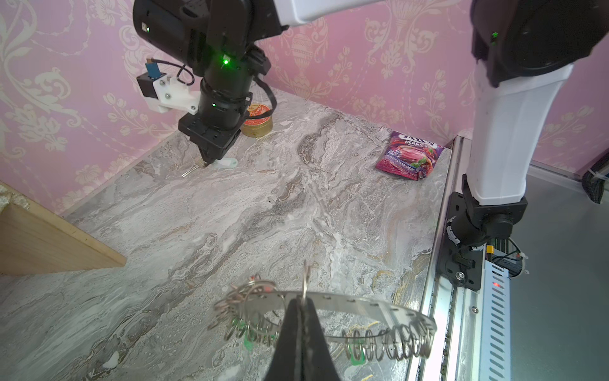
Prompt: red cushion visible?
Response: No

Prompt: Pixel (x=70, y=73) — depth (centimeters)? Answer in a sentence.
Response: Along the camera's viewing axis, pixel (x=70, y=73) is 41.5 cm out.

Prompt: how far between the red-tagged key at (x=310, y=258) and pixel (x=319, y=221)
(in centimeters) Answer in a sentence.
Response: I can't see the red-tagged key here.

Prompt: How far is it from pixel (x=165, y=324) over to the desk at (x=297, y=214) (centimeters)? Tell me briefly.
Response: Straight-line distance, pixel (x=165, y=324) to the desk at (x=297, y=214): 28.9 cm.

